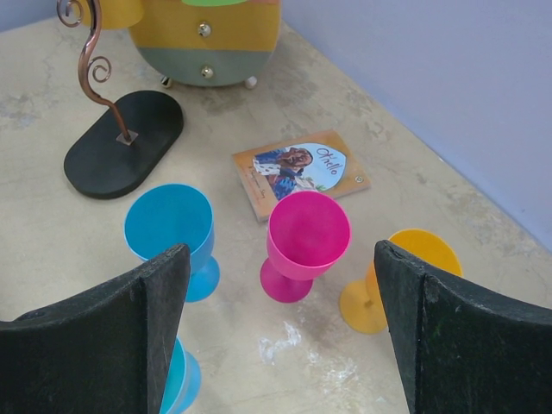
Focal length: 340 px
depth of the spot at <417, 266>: 109 mm
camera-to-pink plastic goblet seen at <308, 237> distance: 403 mm
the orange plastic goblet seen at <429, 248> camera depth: 357 mm
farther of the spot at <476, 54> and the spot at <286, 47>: the spot at <286, 47>
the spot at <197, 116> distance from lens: 596 mm
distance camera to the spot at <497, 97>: 517 mm
